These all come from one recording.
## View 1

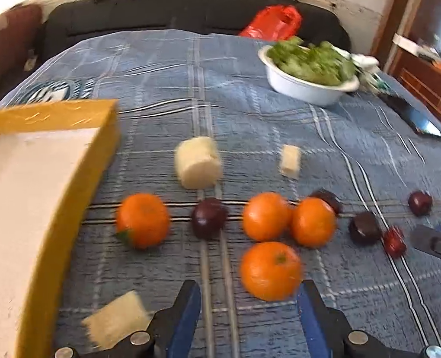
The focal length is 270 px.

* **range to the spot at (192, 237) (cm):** 18
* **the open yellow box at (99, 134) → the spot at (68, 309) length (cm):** 13
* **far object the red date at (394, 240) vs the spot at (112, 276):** red date at (394, 240)
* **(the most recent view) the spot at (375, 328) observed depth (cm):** 13
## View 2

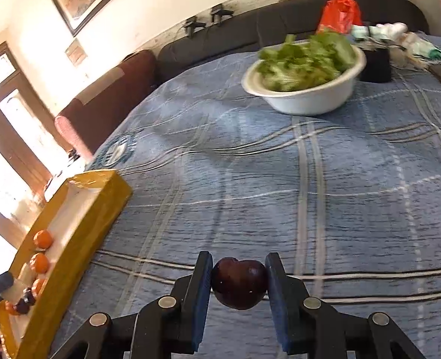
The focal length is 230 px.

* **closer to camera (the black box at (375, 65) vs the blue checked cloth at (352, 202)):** blue checked cloth
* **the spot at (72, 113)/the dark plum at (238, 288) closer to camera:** dark plum at (238, 288)
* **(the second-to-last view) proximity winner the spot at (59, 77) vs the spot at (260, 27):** spot at (59, 77)
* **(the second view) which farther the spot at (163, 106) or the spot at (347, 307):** spot at (163, 106)
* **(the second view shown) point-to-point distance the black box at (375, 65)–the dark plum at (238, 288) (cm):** 32
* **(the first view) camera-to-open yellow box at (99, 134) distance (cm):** 20
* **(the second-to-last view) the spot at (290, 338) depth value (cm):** 13
